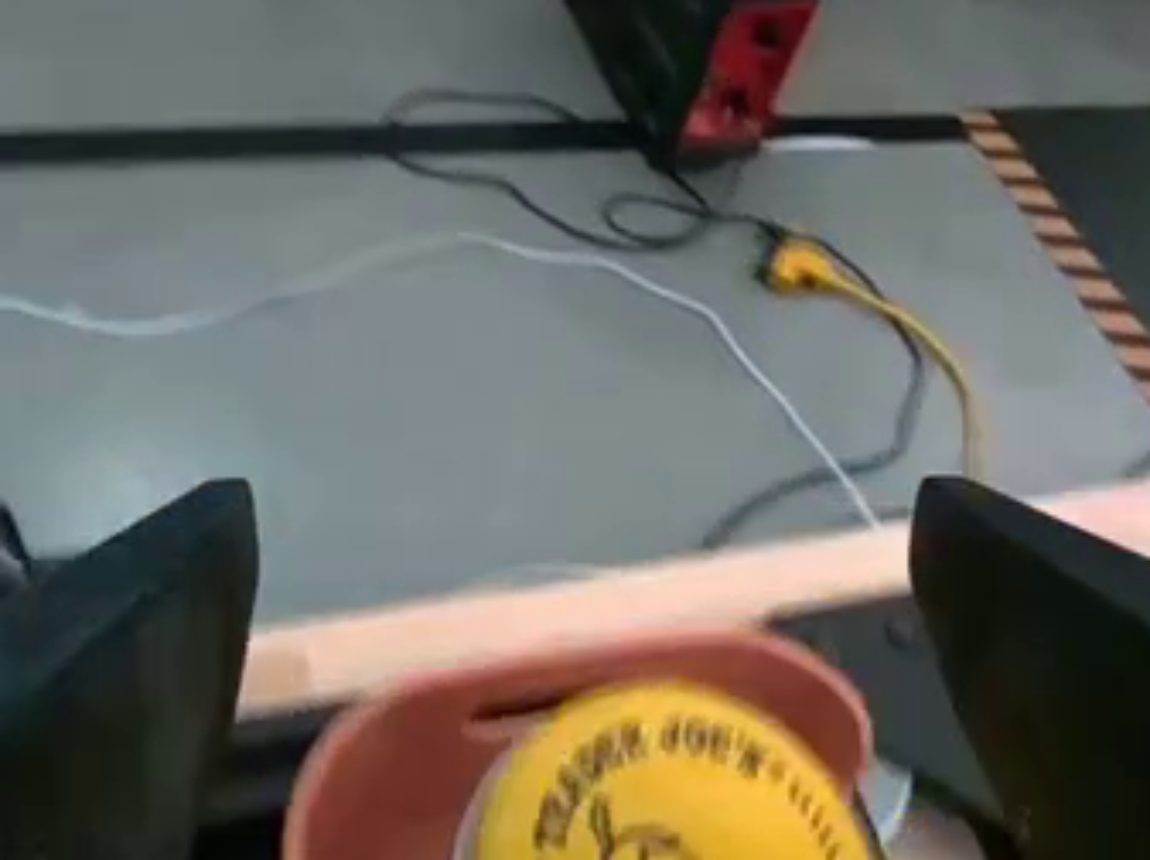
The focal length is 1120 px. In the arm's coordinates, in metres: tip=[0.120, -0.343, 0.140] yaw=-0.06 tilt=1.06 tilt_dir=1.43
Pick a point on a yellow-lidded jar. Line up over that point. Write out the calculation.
Yellow-lidded jar: pixel (667, 817)
Going straight down, the gripper lands at: (546, 689)
Gap right in the image ≈ 0.014 m
Gap up in the image ≈ -0.015 m
Image right, in the arm's axes = (cos(yaw), sin(yaw)) = (cos(-0.06), sin(-0.06)) = (0.998, -0.060)
Image up, in the arm's axes = (-sin(yaw), cos(yaw)) = (0.060, 0.998)
Move = gap right × image right + gap up × image up = 0.014 × (0.998, -0.060) + (-0.015) × (0.060, 0.998) = (0.013, -0.016) m
Target = tip + move = (0.120, -0.343) + (0.013, -0.016) = (0.133, -0.359) m
Length of the move = √(0.013² + (-0.016)²) = 0.021 m
Lined up to begin with (within 0.02 m)? 0.021 ≥ 0.02, so no
